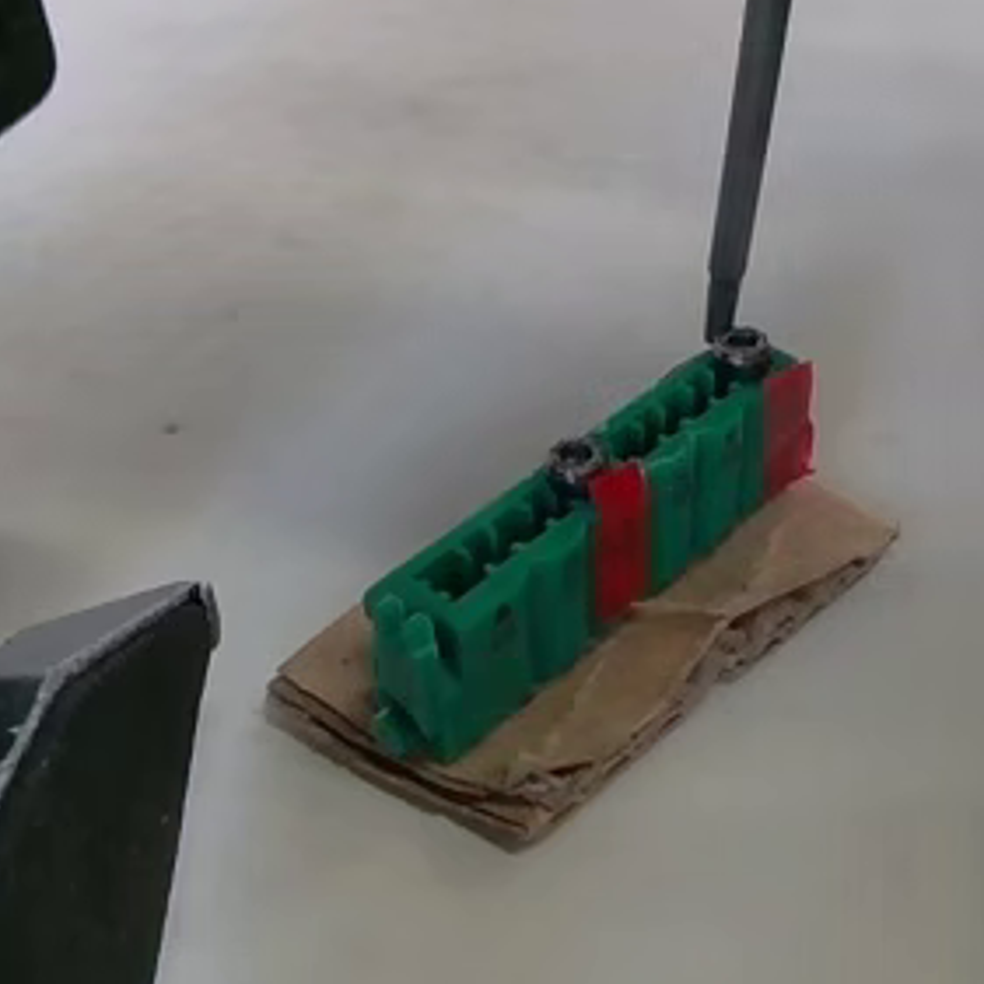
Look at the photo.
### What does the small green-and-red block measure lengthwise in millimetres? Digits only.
47

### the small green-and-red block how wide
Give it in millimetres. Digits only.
14

